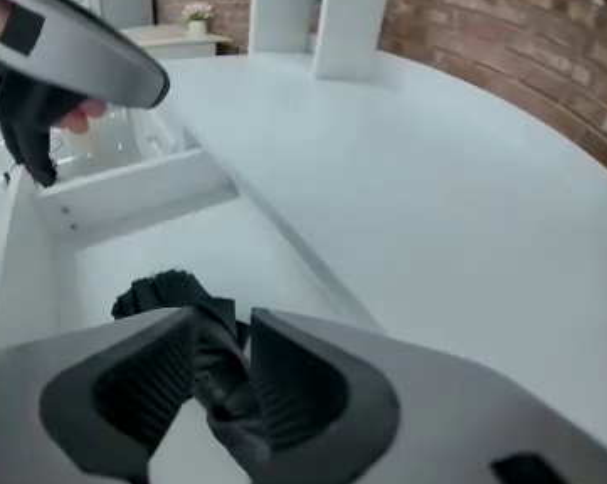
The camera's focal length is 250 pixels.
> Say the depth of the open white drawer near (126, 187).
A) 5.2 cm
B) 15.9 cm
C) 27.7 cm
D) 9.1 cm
C
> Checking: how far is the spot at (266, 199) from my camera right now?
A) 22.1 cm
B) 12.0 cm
A
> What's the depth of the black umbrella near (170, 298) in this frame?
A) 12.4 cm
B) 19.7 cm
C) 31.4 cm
B
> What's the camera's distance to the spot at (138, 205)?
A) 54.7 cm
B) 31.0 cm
B
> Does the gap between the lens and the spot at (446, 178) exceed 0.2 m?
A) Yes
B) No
A
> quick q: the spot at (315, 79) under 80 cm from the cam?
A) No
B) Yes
B
